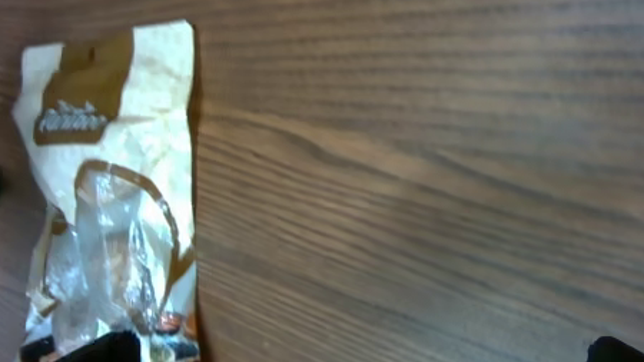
Question: How far is point (312, 15) from where the picture was taken, in centimeters? Roughly is fine.
Answer: 20 centimeters.

Question: How far is the pouch at (112, 205) from where the picture was taken, in centimeters? Roughly is fine.
Answer: 26 centimeters.

Question: How far is point (568, 188) from where the picture was taken, in centimeters? Roughly is fine.
Answer: 15 centimeters.

Question: How far is point (503, 113) from where the picture was taken, in centimeters? Roughly is fine.
Answer: 16 centimeters.

